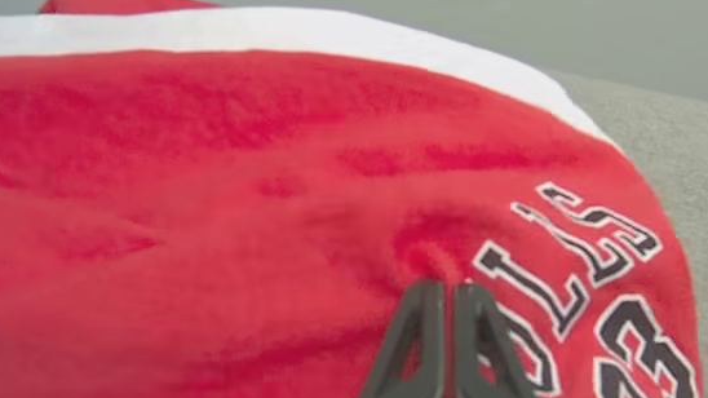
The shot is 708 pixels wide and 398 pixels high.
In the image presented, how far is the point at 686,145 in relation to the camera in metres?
0.26

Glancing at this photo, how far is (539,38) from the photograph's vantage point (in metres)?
0.64

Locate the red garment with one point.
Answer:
(53, 315)

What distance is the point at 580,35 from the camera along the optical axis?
628mm

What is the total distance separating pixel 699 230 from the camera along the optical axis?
21.7 cm

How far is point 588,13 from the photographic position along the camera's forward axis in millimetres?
612

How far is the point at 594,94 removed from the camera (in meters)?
0.29

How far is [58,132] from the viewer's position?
169 millimetres
